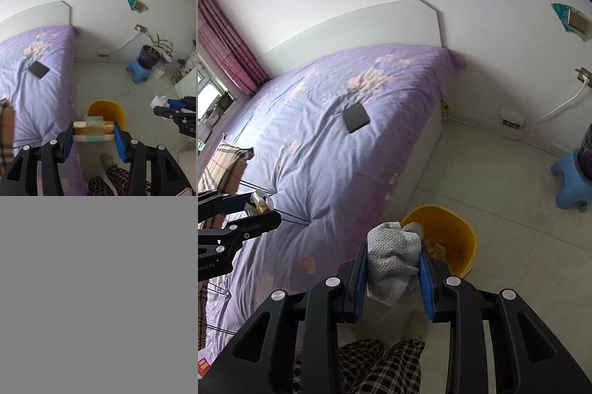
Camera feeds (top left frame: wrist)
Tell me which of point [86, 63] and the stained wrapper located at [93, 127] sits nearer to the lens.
The stained wrapper located at [93, 127]
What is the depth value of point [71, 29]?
0.64 meters
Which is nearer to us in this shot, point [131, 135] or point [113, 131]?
Point [113, 131]
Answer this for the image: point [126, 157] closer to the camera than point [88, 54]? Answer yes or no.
Yes
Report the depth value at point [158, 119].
0.96 meters
